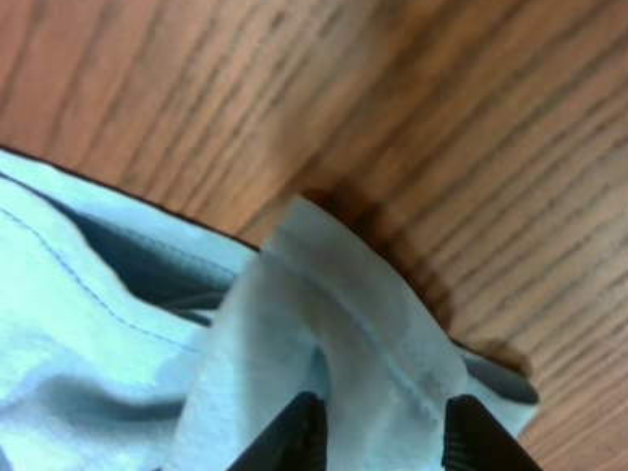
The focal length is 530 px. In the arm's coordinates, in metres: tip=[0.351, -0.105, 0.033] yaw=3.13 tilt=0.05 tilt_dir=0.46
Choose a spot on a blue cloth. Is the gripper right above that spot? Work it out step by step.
Blue cloth: at (99, 343)
Spot straight below the gripper: (390, 311)
Offset right in the image ≈ -0.078 m
Offset up in the image ≈ -0.015 m
Image right, in the arm's axes = (cos(yaw), sin(yaw)) = (cos(3.13), sin(3.13)) = (-1.000, 0.012)
Image up, in the arm's axes = (-sin(yaw), cos(yaw)) = (-0.012, -1.000)
Move = offset right × image right + offset up × image up = -0.078 × (-1.000, 0.012) + (-0.015) × (-0.012, -1.000) = (0.078, 0.014) m
New position = tip + move = (0.351, -0.105) + (0.078, 0.014) = (0.429, -0.091) m
Distance to move = √(0.078² + 0.014²) = 0.079 m
Lined up (within 0.02 m)? 0.079 ≥ 0.02, so no
